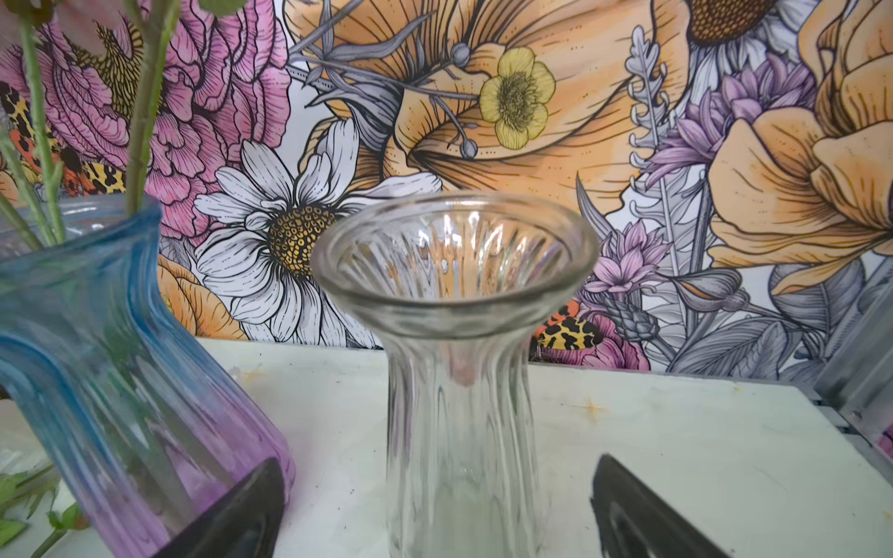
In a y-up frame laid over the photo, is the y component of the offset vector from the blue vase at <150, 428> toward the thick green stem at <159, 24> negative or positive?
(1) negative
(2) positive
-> 2
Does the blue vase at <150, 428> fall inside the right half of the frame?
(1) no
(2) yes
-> 1
